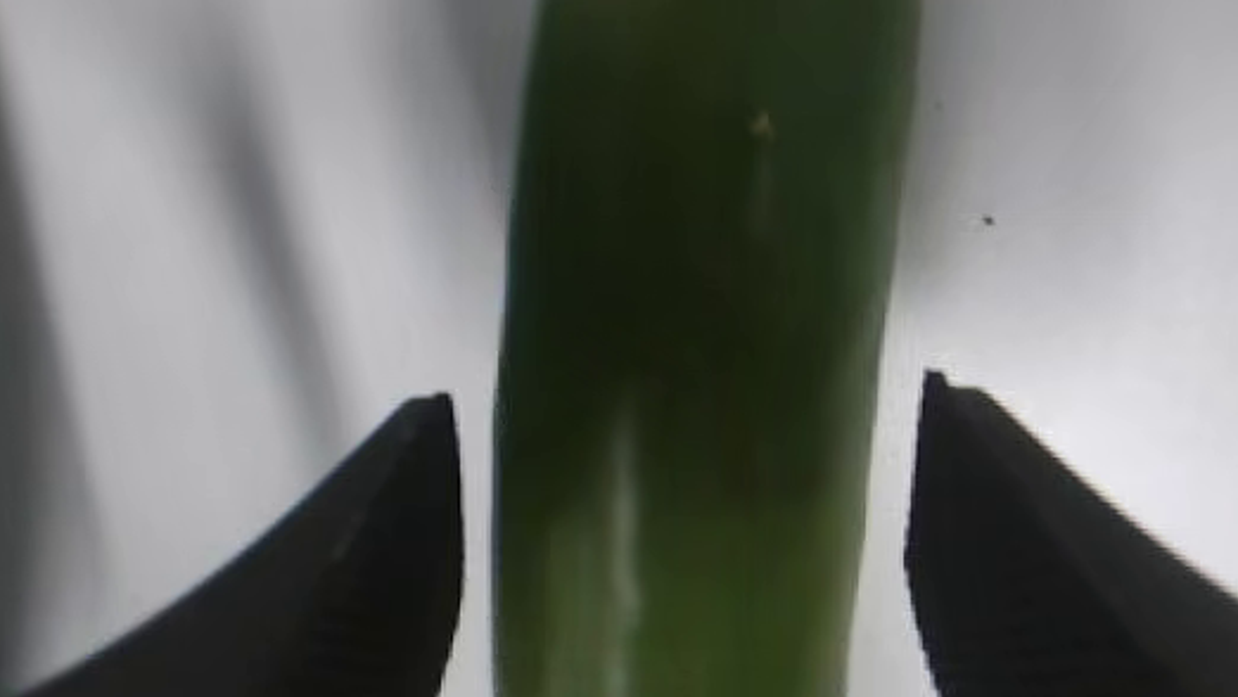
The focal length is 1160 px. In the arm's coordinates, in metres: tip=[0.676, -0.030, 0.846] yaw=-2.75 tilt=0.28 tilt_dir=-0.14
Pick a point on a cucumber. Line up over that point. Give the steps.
Cucumber: at (705, 302)
Where the gripper would land: (687, 475)
Error right in the picture ≈ 0.002 m
Error up in the picture ≈ 0.020 m
Picture right, in the arm's axes = (cos(yaw), sin(yaw)) = (cos(-2.75), sin(-2.75)) = (-0.924, -0.382)
Picture up, in the arm's axes = (-sin(yaw), cos(yaw)) = (0.382, -0.924)
Move = error right × picture right + error up × picture up = 0.002 × (-0.924, -0.382) + 0.020 × (0.382, -0.924) = (0.006, -0.019) m
Goal = tip + move = (0.676, -0.030) + (0.006, -0.019) = (0.682, -0.049) m
Distance to move = √(0.006² + (-0.019)²) = 0.01992 m
Lined up already (within 0.02 m)? 0.01992 < 0.02, so yes
